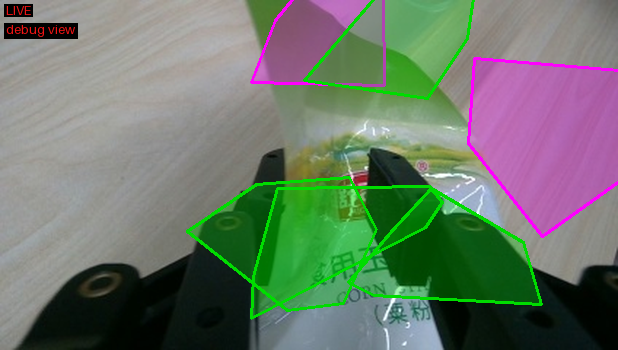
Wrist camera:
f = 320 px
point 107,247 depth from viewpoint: 0.121 meters.
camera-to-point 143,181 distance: 0.133 meters.
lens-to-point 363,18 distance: 0.202 meters.
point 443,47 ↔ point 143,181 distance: 0.203 meters.
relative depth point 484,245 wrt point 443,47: -0.149 meters.
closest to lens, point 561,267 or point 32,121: Point 32,121.
